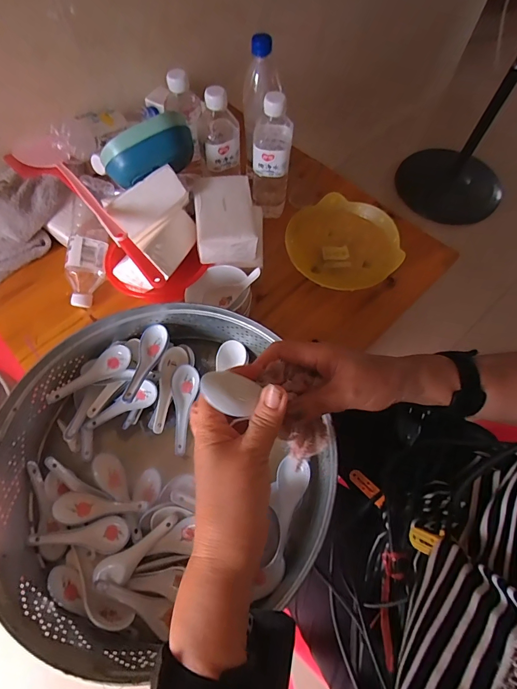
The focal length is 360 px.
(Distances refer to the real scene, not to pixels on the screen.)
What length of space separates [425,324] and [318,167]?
120.6cm

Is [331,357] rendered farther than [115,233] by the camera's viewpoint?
No

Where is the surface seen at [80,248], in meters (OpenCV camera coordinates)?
(-0.286, -0.155, 0.566)

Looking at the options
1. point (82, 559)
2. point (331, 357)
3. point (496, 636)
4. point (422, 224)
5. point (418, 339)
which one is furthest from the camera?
point (418, 339)

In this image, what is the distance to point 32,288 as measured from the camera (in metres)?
0.63

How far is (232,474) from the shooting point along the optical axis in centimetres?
24.9

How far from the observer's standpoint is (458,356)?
37.4 centimetres

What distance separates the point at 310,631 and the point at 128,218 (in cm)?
62.1

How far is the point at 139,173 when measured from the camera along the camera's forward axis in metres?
0.53

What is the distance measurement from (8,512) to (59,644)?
16.0cm

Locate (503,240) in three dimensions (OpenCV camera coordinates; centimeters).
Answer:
(101.5, -43.5, 154.5)

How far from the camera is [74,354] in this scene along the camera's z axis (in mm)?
490

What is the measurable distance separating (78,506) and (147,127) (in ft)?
1.72

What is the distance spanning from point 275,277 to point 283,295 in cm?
3.4

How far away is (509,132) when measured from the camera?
53.17 inches

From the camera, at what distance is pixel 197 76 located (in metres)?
0.86

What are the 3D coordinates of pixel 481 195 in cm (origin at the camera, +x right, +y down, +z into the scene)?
(97.1, -65.2, 161.0)

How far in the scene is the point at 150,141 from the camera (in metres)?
0.49

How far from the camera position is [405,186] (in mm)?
1645

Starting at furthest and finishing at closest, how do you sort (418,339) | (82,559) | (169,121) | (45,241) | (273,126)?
(418,339)
(45,241)
(273,126)
(169,121)
(82,559)

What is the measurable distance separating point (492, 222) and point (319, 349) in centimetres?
160.0

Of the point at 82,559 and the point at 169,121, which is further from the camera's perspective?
the point at 169,121

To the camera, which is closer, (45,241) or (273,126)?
(273,126)
